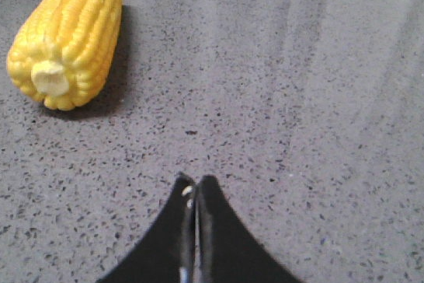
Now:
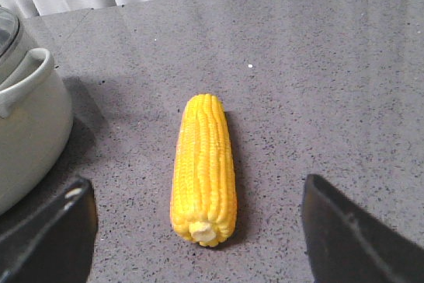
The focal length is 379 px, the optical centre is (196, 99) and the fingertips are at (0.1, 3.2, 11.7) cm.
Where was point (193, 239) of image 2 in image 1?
[36, 91]
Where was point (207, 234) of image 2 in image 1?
[57, 82]
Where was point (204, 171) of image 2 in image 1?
[74, 9]
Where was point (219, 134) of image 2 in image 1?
out of view
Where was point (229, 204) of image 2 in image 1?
[98, 52]
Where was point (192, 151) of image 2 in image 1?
out of view
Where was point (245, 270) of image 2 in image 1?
[102, 142]
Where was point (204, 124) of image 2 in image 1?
out of view
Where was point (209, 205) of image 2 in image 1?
[67, 40]
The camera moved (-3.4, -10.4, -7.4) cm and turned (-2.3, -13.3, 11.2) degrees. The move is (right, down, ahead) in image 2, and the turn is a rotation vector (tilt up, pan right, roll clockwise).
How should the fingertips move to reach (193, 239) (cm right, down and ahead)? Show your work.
Match in image 1: (36, 91)
Lens distortion: small
Without the rotation = (36, 91) rotated by (2.3, 13.3, -11.2) degrees = (131, 98)
Shift in y = 98 - 239 = -141 px
Pixels from centre = 98 - 99 = -1 px
Depth = (focal length * move down - pixels from centre * move ahead) / shift = (379 * (-10.4) - (-1) * (-7.4)) / (-141) = (-3941.6 - 7.4) / (-141) = -3949 / (-141) = 28.0 cm
Right of the camera = (x - centre x) * depth / focal length = (193 - 196) * 28.0 / 379 = -0.2 cm
Down from the camera = (y - centre y) * depth / focal length = (239 - 99) * 28.0 / 379 = 10.3 cm
From the fingertips = (right, down, depth) - fingertips = (-0.2, 10.3, 28.0) - (0.1, 3.2, 11.7) = (-0.3, 7.1, 16.3) cm
Between the fingers? no
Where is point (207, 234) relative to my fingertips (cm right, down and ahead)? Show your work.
Match in image 1: (57, 82)
Lens distortion: small
Without the rotation = (57, 82) rotated by (2.3, 13.3, -11.2) degrees = (148, 86)
Shift in y = 86 - 234 = -148 px
Pixels from centre = 86 - 99 = -13 px
Depth = (focal length * move down - pixels from centre * move ahead) / shift = (379 * (-10.4) - (-13) * (-7.4)) / (-148) = (-3941.6 - 96.2) / (-148) = -4037.8 / (-148) = 27.3 cm
Right of the camera = (x - centre x) * depth / focal length = (207 - 196) * 27.3 / 379 = 0.8 cm
Down from the camera = (y - centre y) * depth / focal length = (234 - 99) * 27.3 / 379 = 9.7 cm
From the fingertips = (right, down, depth) - fingertips = (0.8, 9.7, 27.3) - (0.1, 3.2, 11.7) = (0.7, 6.5, 15.6) cm
Between the fingers? no
